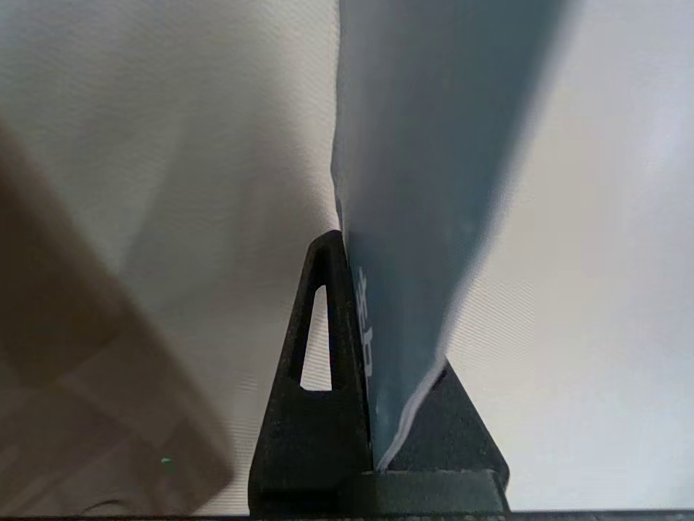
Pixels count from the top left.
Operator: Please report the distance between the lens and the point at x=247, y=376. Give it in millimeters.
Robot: About 167 mm.
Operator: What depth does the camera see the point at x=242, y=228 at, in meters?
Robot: About 0.15 m.
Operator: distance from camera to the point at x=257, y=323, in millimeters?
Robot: About 164 mm.
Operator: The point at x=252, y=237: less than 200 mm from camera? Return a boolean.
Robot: True
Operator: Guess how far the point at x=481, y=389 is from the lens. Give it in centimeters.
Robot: About 28 cm.
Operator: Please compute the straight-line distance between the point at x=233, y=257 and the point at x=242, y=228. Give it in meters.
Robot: About 0.01 m.
